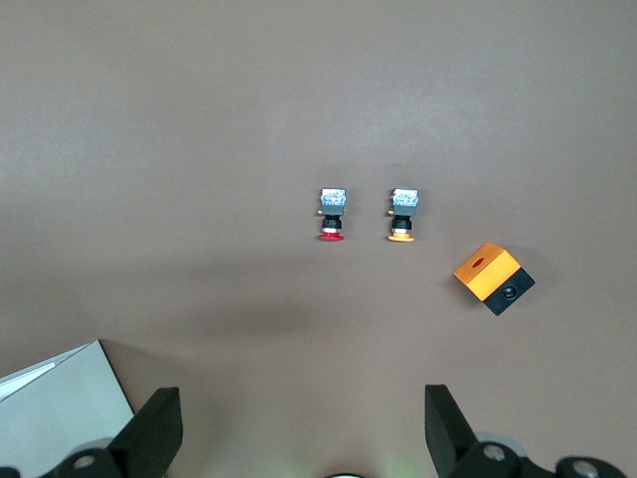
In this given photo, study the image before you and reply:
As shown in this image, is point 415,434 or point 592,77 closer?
point 592,77

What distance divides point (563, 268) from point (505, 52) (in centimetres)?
33.3

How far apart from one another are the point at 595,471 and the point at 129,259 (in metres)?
0.684

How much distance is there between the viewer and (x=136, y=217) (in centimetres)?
65.9

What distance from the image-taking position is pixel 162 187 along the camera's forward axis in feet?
2.131

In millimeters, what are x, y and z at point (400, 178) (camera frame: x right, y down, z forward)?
(123, -90, 623)

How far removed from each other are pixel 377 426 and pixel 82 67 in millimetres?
731

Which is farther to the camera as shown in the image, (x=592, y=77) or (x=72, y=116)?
(x=72, y=116)

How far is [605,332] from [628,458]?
0.224m

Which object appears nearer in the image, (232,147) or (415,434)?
(232,147)

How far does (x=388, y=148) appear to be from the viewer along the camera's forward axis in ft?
2.026

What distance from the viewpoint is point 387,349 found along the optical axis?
2.175 feet

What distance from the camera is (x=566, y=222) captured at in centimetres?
61.4

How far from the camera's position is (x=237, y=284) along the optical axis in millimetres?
664

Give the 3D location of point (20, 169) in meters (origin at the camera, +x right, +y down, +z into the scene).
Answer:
(-0.466, -0.109, 0.659)

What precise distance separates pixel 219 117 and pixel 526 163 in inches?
18.23

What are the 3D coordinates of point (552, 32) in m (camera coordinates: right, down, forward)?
(0.332, -0.293, 0.577)

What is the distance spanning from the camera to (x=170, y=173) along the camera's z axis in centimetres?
64.6

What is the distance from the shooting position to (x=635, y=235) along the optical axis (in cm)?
61.0

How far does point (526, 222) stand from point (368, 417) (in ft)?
1.313

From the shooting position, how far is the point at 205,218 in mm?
652
